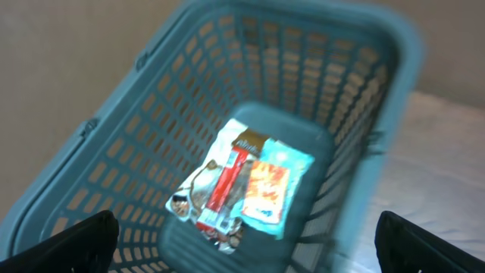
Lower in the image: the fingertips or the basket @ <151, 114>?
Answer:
the fingertips
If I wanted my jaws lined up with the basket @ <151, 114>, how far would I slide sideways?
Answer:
left: 0.129 meters
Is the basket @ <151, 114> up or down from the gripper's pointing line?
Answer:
down
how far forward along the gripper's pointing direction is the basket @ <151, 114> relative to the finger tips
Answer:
about 0.254 meters
